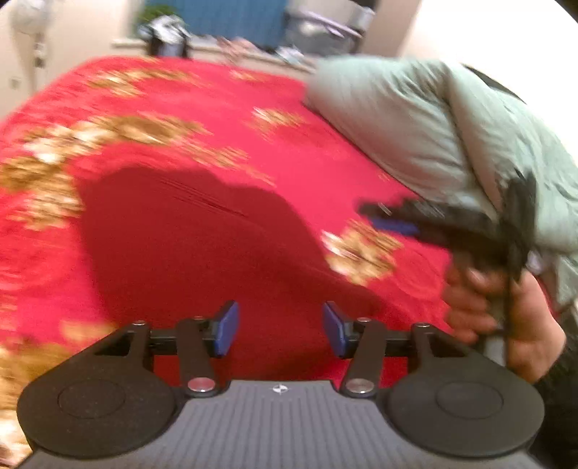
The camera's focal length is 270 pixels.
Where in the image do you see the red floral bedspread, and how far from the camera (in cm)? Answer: 252,144, 61.0 cm
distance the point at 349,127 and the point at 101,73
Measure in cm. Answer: About 103.2 cm
